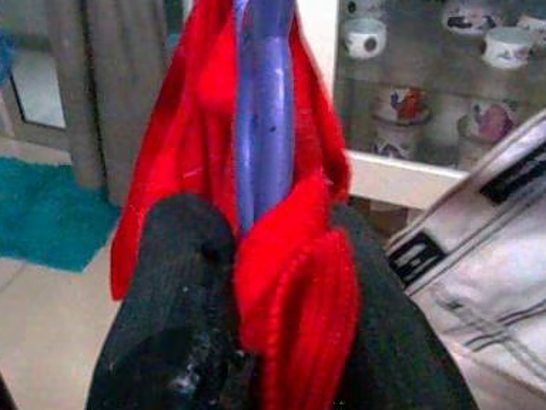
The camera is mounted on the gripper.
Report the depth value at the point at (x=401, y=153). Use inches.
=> 29.0 in
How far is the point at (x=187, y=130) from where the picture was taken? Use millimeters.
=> 128 mm
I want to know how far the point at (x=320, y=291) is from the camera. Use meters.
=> 0.063 m
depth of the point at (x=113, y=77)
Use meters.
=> 1.016 m
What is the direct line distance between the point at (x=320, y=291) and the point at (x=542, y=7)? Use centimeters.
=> 68.7 cm
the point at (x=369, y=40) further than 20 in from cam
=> yep
